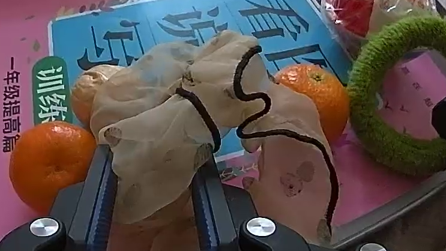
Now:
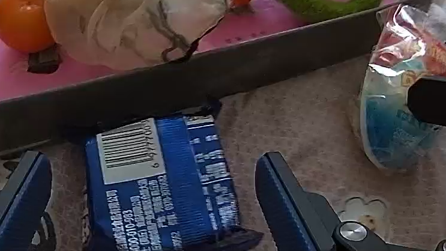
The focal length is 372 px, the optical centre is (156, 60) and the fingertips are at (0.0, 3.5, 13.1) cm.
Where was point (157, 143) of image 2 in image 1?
out of view
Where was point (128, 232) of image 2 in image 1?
out of view
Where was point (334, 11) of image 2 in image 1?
[426, 165]
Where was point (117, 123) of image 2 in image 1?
out of view
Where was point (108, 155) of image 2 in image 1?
out of view
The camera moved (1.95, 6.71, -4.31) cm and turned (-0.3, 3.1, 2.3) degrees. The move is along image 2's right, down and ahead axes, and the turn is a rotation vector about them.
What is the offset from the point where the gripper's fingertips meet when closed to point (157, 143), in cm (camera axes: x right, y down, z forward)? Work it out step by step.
Same point in image 1: out of view, so can't triangulate
Estimated depth ≈ 13.0 cm
Right of the camera = (x − centre x) × depth / focal length = (157 − 156) × 13.0 / 372 = 0.0 cm
Down from the camera = (y − centre y) × depth / focal length = (143 − 60) × 13.0 / 372 = 2.9 cm
Offset = (right, down, depth) − fingertips = (0.0, 2.9, 13.0) − (0.0, 3.5, 13.1) = (0.0, -0.6, -0.1) cm
Between the fingers? yes
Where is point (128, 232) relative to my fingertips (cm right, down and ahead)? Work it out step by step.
Same point in image 1: out of view, so can't triangulate
Estimated depth ≈ 11.3 cm
Right of the camera ≈ -0.9 cm
Down from the camera ≈ 5.7 cm
Offset = (right, down, depth) − fingertips = (-0.9, 5.7, 11.3) − (0.0, 3.5, 13.1) = (-0.9, 2.2, -1.8) cm
Between the fingers? maybe
